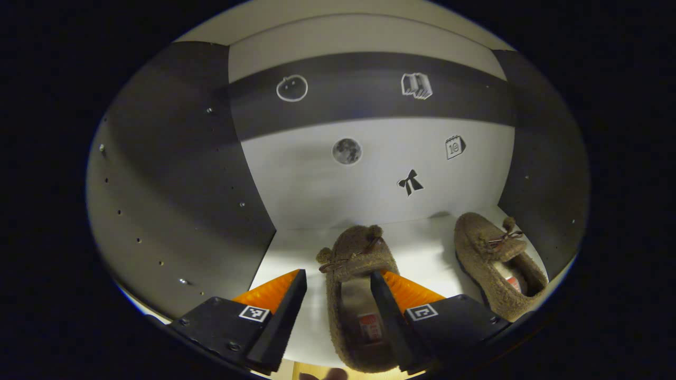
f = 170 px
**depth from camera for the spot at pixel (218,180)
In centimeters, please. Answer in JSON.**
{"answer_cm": 18.2}

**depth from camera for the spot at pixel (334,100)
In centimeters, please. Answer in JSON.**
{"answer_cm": 18.8}

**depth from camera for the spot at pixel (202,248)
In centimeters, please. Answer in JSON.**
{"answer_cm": 13.4}

